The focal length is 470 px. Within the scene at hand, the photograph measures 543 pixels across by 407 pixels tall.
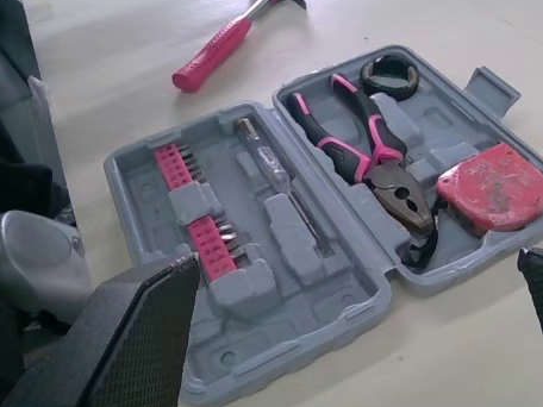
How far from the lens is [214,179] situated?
0.33m

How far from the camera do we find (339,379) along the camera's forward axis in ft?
0.76

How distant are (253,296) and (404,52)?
237mm

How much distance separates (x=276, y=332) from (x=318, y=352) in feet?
0.09

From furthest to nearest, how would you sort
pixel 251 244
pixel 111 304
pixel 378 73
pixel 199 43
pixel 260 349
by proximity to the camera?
1. pixel 199 43
2. pixel 378 73
3. pixel 251 244
4. pixel 260 349
5. pixel 111 304

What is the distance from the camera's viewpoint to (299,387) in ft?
0.76

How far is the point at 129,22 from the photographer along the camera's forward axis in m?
0.51

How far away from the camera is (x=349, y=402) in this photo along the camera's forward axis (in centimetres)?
22.3

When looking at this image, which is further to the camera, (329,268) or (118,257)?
(118,257)

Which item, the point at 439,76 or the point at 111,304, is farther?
the point at 439,76

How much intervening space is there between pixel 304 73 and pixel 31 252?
0.911 feet

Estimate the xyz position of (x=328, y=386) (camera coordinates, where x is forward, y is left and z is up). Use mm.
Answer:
(230, -28, -92)

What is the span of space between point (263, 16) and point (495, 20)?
0.735 ft

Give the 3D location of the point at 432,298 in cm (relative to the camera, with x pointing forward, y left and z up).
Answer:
(25.2, -8.9, -5.2)

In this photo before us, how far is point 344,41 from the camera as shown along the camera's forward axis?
1.421 feet

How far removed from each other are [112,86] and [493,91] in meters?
0.32

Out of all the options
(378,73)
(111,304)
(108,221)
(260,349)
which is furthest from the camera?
(378,73)

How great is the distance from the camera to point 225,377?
0.22 meters

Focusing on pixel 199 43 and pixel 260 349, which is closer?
pixel 260 349

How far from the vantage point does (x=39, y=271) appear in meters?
0.41

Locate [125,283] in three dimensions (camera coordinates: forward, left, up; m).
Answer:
(0.079, 0.024, -0.013)

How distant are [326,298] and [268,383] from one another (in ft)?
0.18

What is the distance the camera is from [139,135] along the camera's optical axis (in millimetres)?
384
